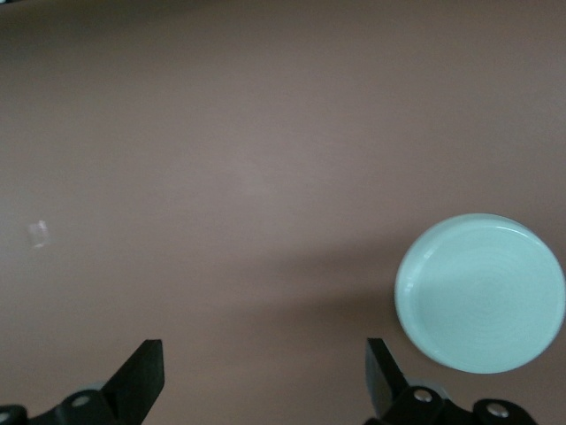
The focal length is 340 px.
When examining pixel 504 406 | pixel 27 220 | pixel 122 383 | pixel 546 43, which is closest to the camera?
pixel 504 406

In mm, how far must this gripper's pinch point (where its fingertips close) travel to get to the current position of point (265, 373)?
272

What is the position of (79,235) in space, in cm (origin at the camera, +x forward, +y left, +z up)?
(42.0, 25.5, -2.4)

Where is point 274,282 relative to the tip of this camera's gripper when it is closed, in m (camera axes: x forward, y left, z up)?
(0.237, 0.003, -0.014)

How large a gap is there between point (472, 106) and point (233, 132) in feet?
0.888

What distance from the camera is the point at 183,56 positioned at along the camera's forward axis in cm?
40.2

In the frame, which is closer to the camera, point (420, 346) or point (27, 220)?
point (420, 346)

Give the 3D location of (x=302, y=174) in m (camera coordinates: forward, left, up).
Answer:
(0.394, -0.019, 0.048)

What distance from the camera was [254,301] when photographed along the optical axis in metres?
0.404

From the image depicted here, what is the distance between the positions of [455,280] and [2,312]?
548mm

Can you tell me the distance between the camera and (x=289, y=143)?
15.53 inches

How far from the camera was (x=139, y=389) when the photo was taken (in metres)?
0.126

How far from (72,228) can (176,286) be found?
0.149 m

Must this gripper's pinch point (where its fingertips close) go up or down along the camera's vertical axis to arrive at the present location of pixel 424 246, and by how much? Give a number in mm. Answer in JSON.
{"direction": "up", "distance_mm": 29}

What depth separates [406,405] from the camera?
100 millimetres

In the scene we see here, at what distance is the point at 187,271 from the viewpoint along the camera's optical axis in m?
0.410

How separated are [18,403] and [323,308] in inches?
16.00

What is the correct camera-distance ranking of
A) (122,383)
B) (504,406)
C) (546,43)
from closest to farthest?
(504,406) → (122,383) → (546,43)

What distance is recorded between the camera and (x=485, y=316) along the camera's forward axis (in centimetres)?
36.3

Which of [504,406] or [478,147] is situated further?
[478,147]

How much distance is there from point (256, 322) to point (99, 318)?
19.7 cm

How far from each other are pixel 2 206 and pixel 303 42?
16.63 inches

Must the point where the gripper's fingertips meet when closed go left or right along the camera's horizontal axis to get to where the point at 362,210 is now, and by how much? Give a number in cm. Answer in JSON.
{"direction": "right", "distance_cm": 9.7}

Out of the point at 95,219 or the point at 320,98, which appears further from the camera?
the point at 95,219

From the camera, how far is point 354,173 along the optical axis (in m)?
0.390

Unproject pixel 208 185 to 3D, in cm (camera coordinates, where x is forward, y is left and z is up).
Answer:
(40.4, 9.1, 3.6)

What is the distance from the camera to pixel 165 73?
0.404 m
